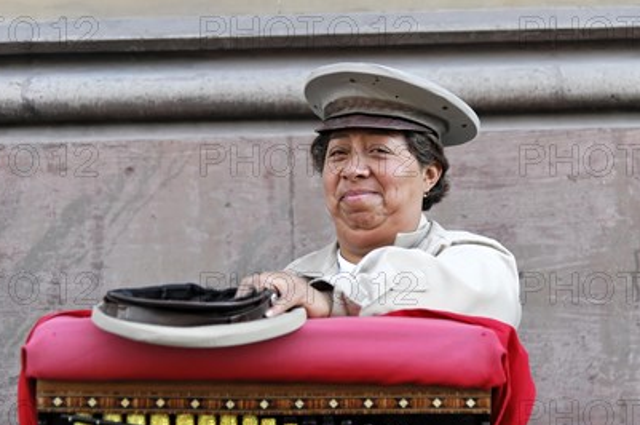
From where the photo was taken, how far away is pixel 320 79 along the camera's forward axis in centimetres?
410

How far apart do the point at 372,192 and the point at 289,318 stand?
74 centimetres

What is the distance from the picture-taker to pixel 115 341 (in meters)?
3.44

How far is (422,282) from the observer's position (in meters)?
3.75

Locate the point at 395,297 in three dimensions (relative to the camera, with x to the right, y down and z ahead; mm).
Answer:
(163, 185, 3660)

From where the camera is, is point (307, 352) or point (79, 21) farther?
point (79, 21)

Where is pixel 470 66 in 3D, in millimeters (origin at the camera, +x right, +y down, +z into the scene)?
(501, -487, 5629)

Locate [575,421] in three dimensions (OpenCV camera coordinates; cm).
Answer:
(84, 68, 552)

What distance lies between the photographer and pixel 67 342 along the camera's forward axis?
3.45 metres

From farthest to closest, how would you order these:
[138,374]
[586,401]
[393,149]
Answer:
1. [586,401]
2. [393,149]
3. [138,374]

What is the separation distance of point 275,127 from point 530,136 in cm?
85

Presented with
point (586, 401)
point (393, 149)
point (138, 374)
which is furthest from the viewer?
point (586, 401)

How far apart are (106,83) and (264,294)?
226cm

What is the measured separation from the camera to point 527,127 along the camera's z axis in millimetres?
5610

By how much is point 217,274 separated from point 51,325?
2049 mm

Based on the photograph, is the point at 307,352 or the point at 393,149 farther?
the point at 393,149

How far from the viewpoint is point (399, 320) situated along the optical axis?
3475mm

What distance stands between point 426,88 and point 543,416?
6.04ft

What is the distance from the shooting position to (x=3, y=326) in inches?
219

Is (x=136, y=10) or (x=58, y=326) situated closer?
(x=58, y=326)

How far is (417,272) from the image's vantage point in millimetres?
3761

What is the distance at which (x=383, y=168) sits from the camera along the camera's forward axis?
4.07 metres

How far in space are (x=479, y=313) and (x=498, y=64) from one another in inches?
80.2
